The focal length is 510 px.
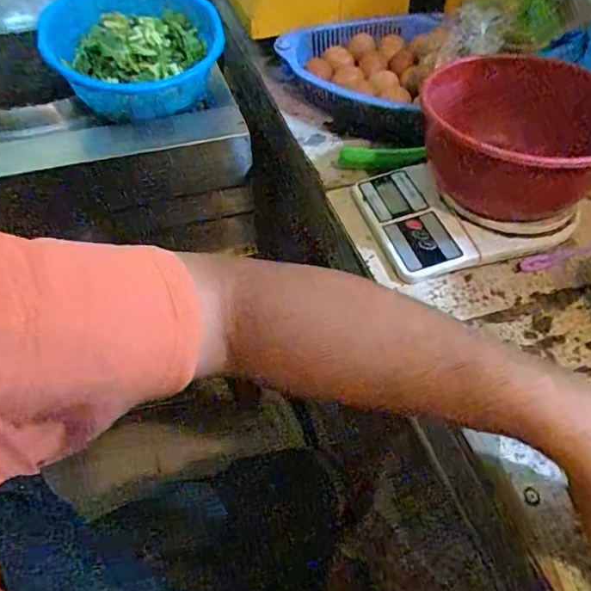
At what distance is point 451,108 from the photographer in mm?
564

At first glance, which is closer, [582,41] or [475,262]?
[475,262]

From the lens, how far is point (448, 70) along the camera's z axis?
0.54 metres

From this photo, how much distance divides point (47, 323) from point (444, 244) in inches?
14.30

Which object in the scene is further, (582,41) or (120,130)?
(120,130)

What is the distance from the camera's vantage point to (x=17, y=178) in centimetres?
63.0

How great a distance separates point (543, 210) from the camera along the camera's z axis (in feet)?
1.61

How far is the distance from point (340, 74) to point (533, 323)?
16.75 inches

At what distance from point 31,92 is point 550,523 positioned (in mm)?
822

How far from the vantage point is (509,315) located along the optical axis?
0.46 m

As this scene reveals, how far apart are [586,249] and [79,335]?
48.5cm

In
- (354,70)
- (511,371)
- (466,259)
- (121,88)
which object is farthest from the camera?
(354,70)

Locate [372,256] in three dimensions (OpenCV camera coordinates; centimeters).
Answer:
(7.7, -3.8, 50.5)

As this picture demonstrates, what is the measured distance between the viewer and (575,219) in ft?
1.63

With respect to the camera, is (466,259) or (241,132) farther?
(241,132)

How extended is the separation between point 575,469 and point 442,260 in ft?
0.83

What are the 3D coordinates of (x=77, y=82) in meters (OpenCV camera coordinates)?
(-0.262, -0.257, 0.625)

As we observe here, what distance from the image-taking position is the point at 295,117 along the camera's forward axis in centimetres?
67.4

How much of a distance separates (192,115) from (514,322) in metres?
0.48

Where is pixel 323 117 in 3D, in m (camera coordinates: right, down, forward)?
(0.036, -0.222, 0.642)

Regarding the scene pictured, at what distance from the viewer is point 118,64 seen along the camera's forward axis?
0.66m

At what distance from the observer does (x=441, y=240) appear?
499 millimetres

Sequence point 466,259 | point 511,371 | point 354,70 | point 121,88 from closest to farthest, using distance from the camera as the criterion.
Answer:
point 511,371 → point 466,259 → point 121,88 → point 354,70
